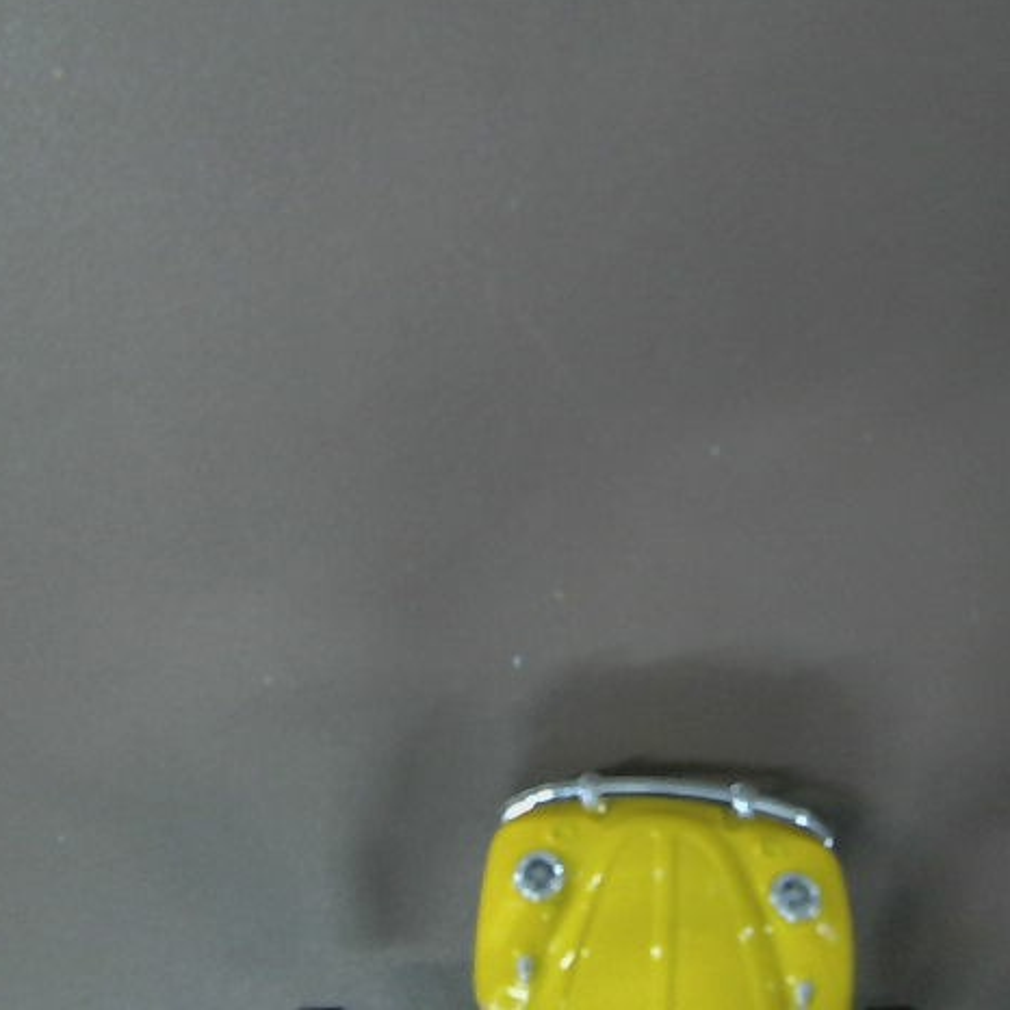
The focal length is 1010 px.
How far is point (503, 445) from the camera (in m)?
0.130
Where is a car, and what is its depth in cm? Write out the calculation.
Position in the image: (638, 891)
Edges: (482, 891), (846, 891)
Apparent size = 846 - 482 = 364 px
True size ~ 4.7 cm
Depth = focal length * true size / apparent size = 1010 * 4.7 / 364 = 13.0 cm
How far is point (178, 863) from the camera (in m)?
0.153
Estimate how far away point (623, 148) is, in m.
0.119
